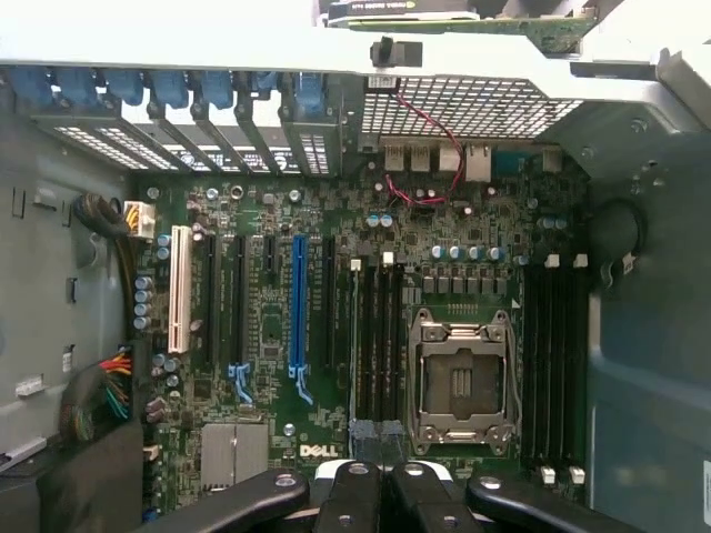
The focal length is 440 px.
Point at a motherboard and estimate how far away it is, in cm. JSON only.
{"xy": [344, 322], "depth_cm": 31.3}
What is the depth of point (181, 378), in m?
0.309
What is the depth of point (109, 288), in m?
0.291
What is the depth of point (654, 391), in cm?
24.9
